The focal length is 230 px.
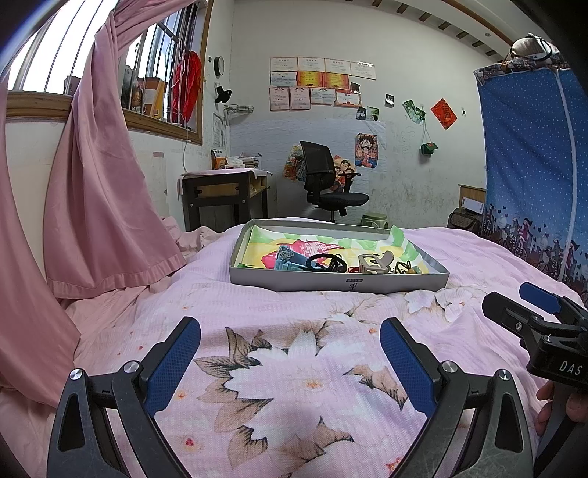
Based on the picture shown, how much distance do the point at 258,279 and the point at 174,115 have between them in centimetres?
127.3

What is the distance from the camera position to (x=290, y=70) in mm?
1785

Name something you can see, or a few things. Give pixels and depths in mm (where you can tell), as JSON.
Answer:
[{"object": "black bracelet", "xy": [325, 263]}, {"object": "blue dotted fabric wardrobe", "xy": [533, 166]}, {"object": "shallow grey box", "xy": [331, 282], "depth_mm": 293}, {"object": "black office chair", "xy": [331, 184], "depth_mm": 2159}, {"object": "desk", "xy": [224, 198], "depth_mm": 1141}, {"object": "blue watch", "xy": [288, 259], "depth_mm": 311}]

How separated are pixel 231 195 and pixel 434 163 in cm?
236.2

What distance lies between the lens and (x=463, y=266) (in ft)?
1.33

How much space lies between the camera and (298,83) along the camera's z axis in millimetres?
1849

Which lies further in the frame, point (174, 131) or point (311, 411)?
point (174, 131)

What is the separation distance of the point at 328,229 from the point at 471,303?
35.5 cm

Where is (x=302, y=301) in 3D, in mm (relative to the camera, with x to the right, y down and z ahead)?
(13, 51, 255)

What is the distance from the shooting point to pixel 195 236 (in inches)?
33.41

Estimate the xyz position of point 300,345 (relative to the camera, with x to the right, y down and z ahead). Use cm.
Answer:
(0.8, 7.5, 18.1)

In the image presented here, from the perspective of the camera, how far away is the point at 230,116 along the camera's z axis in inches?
76.69

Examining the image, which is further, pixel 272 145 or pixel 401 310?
pixel 272 145

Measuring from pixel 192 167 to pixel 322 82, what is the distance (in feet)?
5.58

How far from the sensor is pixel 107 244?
0.42 metres

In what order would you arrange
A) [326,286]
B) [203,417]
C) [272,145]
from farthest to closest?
[272,145], [326,286], [203,417]

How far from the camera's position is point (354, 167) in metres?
2.17

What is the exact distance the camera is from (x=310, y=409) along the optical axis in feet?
0.40
